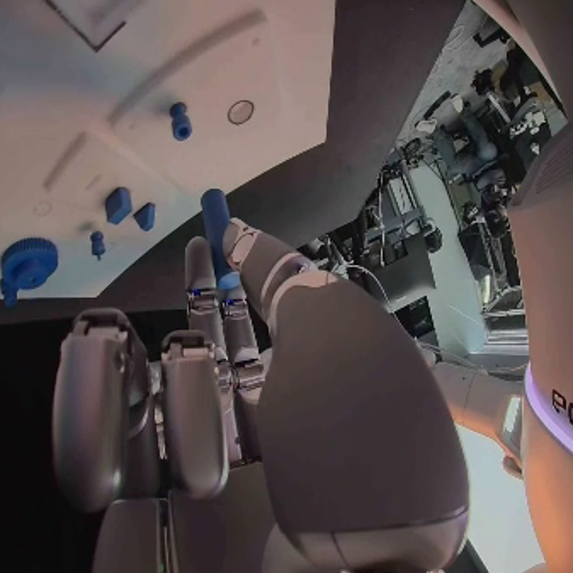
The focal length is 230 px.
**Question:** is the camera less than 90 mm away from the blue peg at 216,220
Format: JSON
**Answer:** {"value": false}

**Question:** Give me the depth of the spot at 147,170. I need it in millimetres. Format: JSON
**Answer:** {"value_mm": 165}

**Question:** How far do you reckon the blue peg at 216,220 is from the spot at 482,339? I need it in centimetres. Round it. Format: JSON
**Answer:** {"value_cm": 405}

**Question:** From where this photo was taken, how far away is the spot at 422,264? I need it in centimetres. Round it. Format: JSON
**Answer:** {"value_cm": 139}

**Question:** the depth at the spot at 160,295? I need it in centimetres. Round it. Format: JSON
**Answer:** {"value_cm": 45}

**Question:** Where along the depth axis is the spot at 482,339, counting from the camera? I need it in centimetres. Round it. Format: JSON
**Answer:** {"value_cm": 272}

